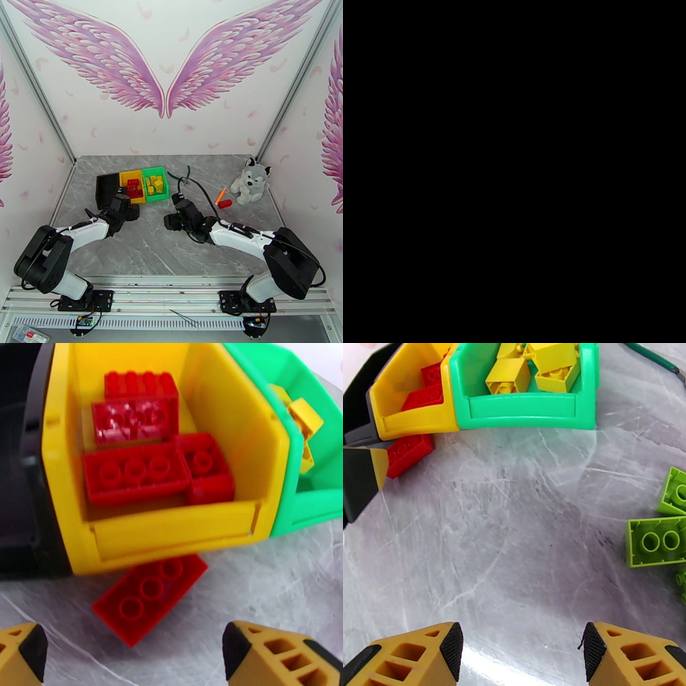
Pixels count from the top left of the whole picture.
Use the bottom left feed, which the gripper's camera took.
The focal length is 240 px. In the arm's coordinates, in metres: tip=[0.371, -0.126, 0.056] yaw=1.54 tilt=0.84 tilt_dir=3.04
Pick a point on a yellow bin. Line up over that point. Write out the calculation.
Yellow bin: at (165, 532)
Going straight down, the gripper lands at: (136, 629)
Gap right in the image ≈ 0.012 m
Gap up in the image ≈ 0.047 m
Image right, in the arm's axes = (cos(yaw), sin(yaw)) = (cos(1.54), sin(1.54)) = (0.031, 1.000)
Image up, in the arm's axes = (-sin(yaw), cos(yaw)) = (-1.000, 0.031)
Move = gap right × image right + gap up × image up = 0.012 × (0.031, 1.000) + 0.047 × (-1.000, 0.031) = (-0.047, 0.013) m
Target = tip + move = (0.371, -0.126) + (-0.047, 0.013) = (0.324, -0.113) m
Length of the move = √((-0.047)² + 0.013²) = 0.049 m
Lined up before the move (within 0.02 m)? 0.049 ≥ 0.02, so no
